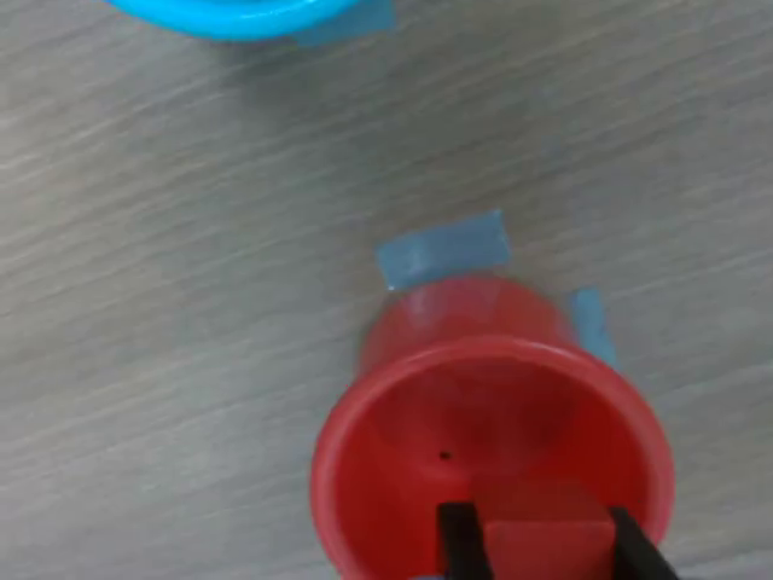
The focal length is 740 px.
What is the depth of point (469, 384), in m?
0.259
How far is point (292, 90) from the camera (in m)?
0.232
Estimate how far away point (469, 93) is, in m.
0.231
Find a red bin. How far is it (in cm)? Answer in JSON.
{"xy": [476, 383], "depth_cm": 25.8}
